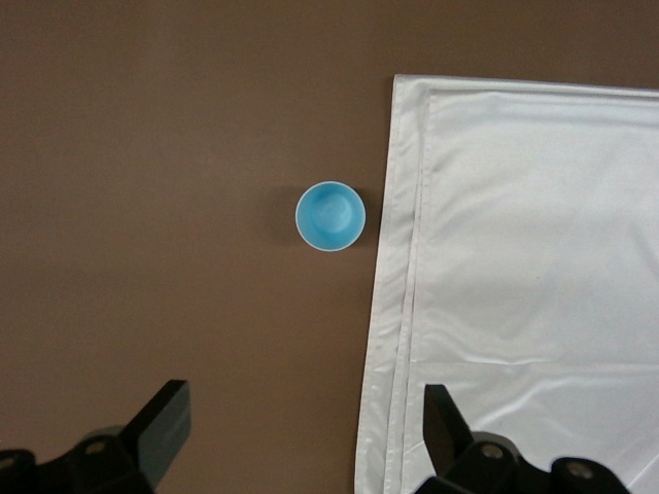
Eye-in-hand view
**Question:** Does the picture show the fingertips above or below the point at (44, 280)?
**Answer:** In the picture, the fingertips are below the point at (44, 280).

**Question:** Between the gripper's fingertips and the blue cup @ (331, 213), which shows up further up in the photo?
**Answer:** In the photo, the blue cup @ (331, 213) appears further up.

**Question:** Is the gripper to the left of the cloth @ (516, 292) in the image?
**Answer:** yes

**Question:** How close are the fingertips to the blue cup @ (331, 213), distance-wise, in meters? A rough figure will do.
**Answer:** That's about 0.37 m.

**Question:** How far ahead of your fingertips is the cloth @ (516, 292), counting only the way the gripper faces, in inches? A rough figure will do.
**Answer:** 14 in from the fingertips.

